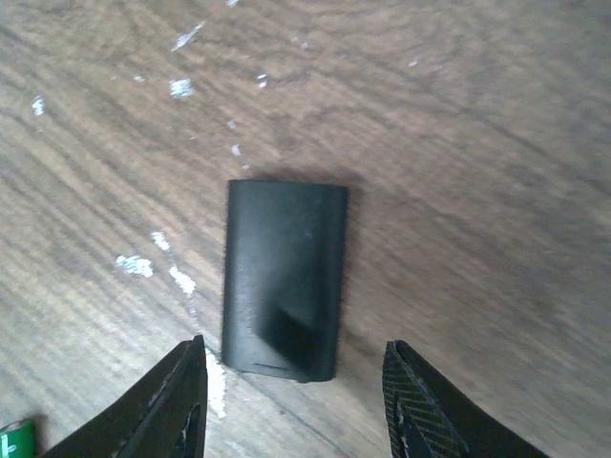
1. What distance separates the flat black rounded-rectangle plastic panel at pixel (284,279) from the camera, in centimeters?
11.6
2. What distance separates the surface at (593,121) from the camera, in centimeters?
10.7
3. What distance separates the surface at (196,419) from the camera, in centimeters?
8.5
